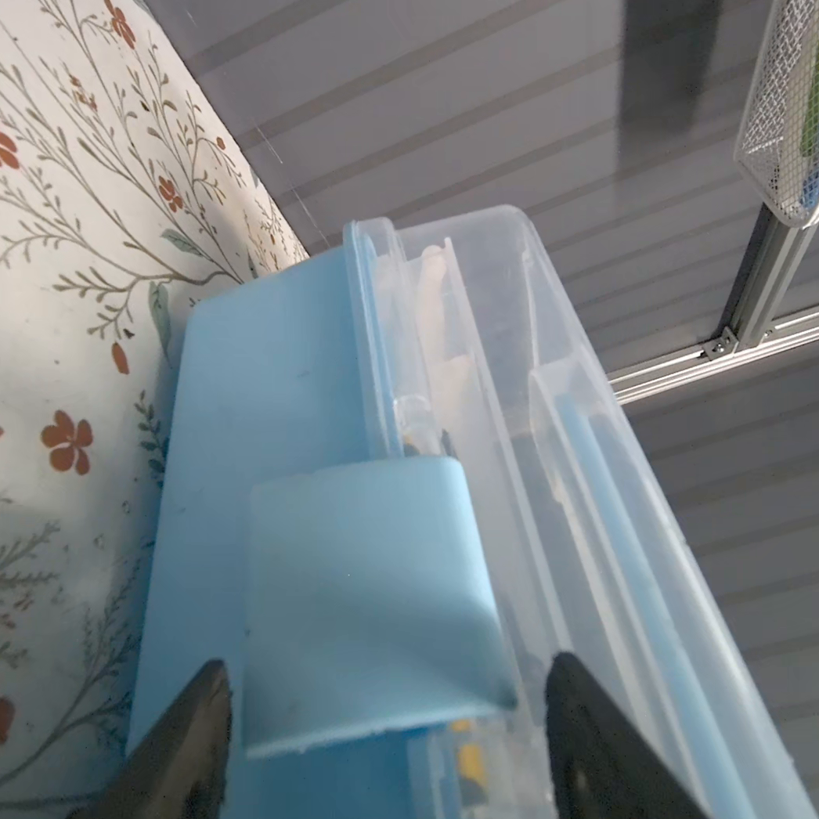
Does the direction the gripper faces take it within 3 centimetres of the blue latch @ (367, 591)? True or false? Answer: True
